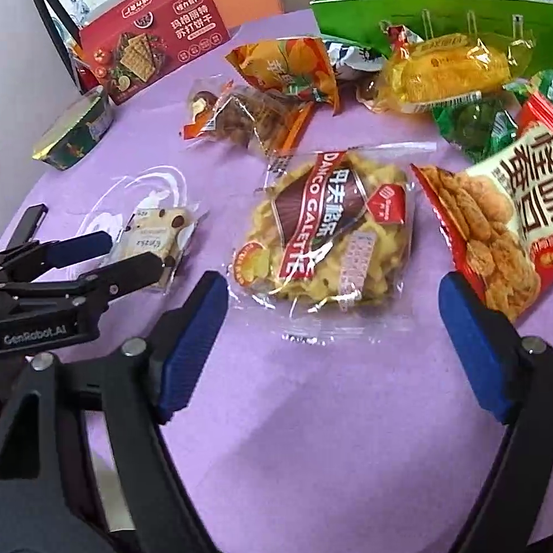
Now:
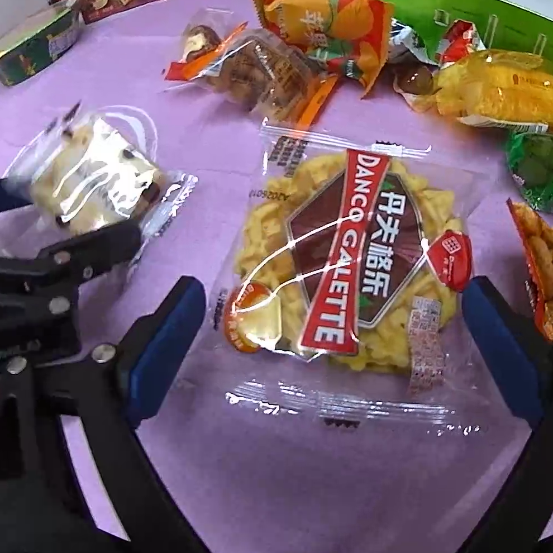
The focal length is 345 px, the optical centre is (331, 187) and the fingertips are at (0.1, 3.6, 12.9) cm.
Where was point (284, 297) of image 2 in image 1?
[271, 253]
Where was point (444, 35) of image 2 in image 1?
[391, 41]
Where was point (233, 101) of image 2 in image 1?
[234, 143]
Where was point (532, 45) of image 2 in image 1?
[466, 23]
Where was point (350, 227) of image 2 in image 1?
[311, 198]
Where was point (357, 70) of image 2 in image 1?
[323, 94]
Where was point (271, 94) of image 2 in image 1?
[255, 132]
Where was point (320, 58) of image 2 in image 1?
[293, 93]
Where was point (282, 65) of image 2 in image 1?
[259, 108]
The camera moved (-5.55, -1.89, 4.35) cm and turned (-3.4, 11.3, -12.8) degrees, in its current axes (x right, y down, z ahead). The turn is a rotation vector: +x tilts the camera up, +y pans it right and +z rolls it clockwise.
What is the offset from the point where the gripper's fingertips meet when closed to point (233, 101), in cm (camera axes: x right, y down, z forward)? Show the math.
In image 1: (234, 143)
Lens distortion: small
With the camera's turn undone = (234, 143) rotated by (3.4, -11.3, 12.8) degrees = (170, 88)
Shift in x = 170 - 233 = -63 px
Pixels from centre = 170 - 331 = -161 px
Depth = (focal length * move right - pixels from centre * move ahead) / shift = (345 * (-5.55) - (-161) * 4.35) / (-63) = (-1914.75 - (-700.35)) / (-63) = -1214.4 / (-63) = 19.3 cm
Right of the camera ~ -5.7 cm
Down from the camera ~ -5.0 cm
From the fingertips = (right, down, depth) - fingertips = (-5.7, -5.0, 19.3) - (0.1, 3.6, 12.9) = (-5.8, -8.6, 6.4) cm
If I closed now, would that point be between the fingertips? no
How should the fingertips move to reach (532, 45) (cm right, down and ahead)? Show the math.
In image 1: (466, 23)
Lens distortion: too large to triangulate
Depth ~ 19.3 cm
Right of the camera ~ 13.8 cm
Down from the camera ~ -9.7 cm
From the fingertips = (right, down, depth) - fingertips = (13.8, -9.7, 19.3) - (0.1, 3.6, 12.9) = (13.7, -13.3, 6.4) cm
If I closed now, would that point be between the fingertips? no
